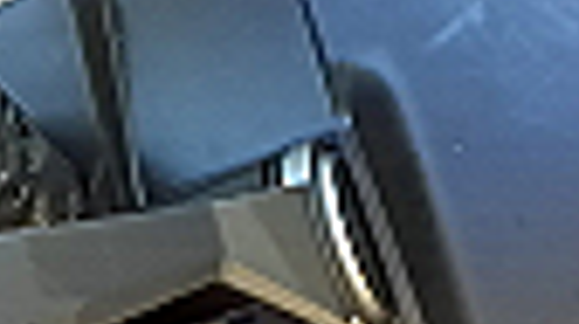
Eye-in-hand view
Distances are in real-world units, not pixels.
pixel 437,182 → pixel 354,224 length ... 7.0 cm
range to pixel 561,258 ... 36.6 cm
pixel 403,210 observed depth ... 39.2 cm
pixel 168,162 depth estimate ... 53.6 cm
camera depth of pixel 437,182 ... 39.3 cm
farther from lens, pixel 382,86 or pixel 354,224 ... pixel 382,86
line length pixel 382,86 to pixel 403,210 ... 8.6 cm
